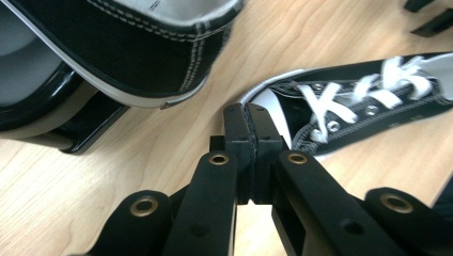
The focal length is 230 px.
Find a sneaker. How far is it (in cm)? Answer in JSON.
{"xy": [332, 105], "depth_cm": 19.1}
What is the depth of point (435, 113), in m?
0.199
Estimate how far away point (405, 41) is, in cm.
27.9
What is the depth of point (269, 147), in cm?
8.6
